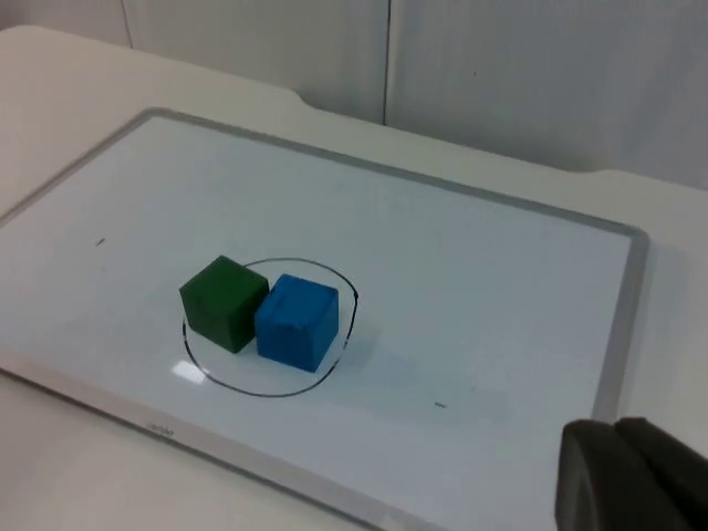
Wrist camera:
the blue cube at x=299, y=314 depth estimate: 49.5 cm
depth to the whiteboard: 57.3 cm
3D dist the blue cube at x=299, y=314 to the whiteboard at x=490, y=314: 17.5 cm
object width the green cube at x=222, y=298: 5.8 cm
